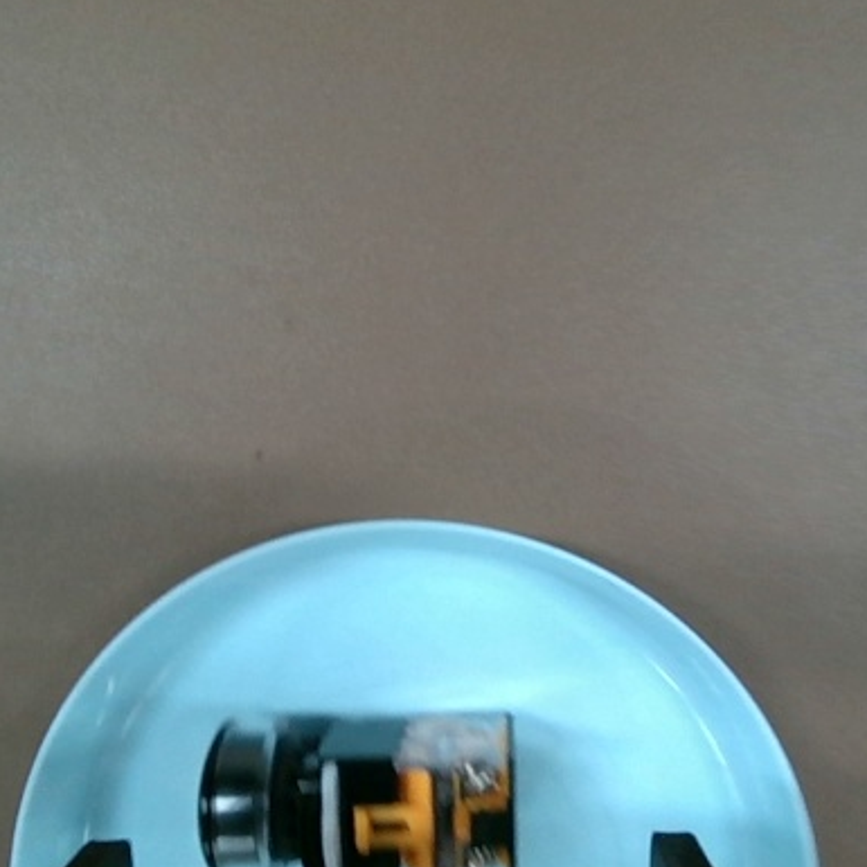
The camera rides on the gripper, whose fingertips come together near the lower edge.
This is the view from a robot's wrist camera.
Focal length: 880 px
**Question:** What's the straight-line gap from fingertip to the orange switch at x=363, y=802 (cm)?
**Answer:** 1.8 centimeters

